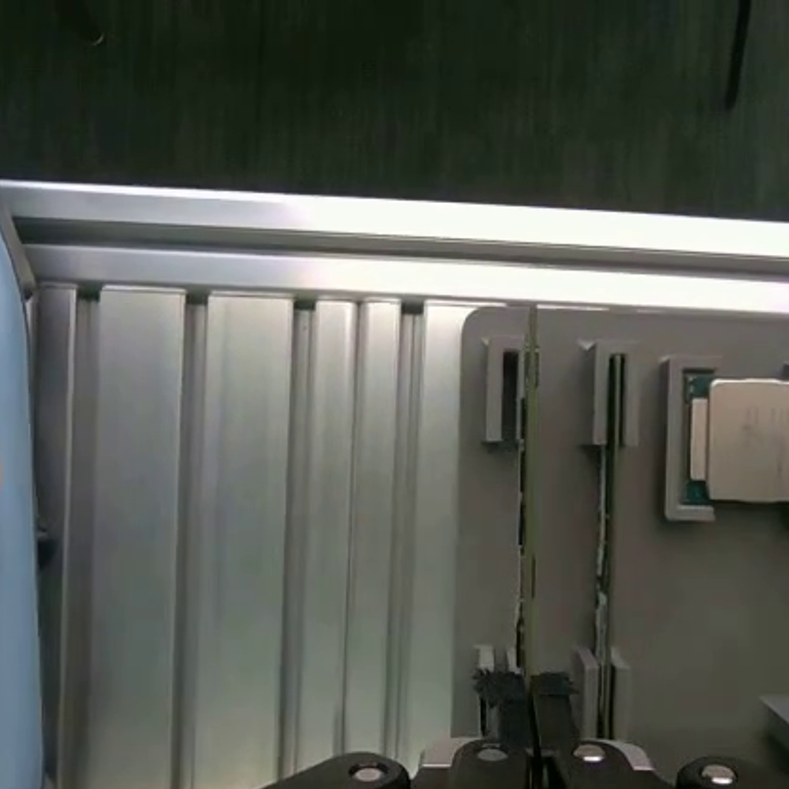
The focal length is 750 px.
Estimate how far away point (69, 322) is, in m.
0.271
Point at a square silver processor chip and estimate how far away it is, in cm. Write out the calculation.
Pixel: (757, 417)
Edges: (761, 381), (761, 502)
Size in the image = 502 - 381 = 121 px
Physical size ~ 4.3 cm
Depth = focal length * physical size / size in the image = 750 * 4.3 / 121 = 26.7 cm
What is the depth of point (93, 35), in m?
1.085
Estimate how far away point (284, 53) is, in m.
1.111
